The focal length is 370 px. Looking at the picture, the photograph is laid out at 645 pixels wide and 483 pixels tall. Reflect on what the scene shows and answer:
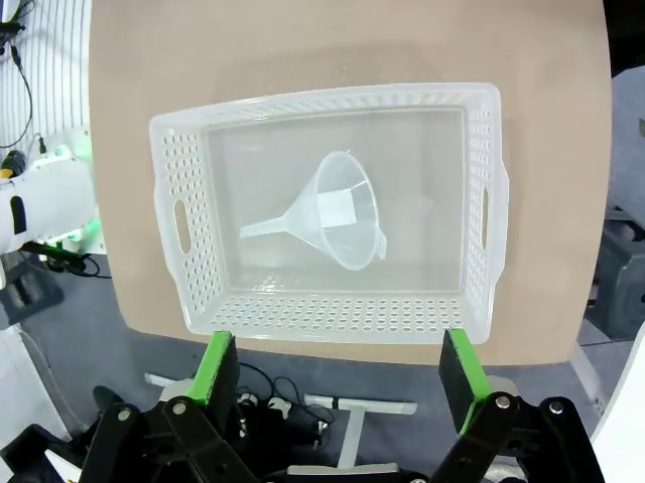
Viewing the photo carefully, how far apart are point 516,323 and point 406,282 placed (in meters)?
0.134

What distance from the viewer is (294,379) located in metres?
1.475

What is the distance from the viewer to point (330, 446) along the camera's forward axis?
1.517 meters

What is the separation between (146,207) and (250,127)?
6.41 inches

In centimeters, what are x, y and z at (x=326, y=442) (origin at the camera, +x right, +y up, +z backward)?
(0.4, -88.0, -151.2)

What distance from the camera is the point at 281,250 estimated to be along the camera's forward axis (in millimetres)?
377

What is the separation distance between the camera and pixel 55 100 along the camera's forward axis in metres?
0.527

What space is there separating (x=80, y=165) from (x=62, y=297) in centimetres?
157.1

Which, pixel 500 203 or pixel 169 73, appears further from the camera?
pixel 169 73

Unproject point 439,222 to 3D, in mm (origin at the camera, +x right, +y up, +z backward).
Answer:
(109, 25, -338)

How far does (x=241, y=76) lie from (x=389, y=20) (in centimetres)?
15.3

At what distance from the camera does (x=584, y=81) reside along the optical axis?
264 mm

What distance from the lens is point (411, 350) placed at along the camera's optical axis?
0.387 meters

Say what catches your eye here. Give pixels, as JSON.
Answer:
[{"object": "clear funnel", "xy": [338, 210]}]

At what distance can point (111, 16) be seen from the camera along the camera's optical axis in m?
0.329

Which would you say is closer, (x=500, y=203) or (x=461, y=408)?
(x=461, y=408)

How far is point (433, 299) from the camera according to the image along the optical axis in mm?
356

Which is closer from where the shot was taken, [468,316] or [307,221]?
[468,316]
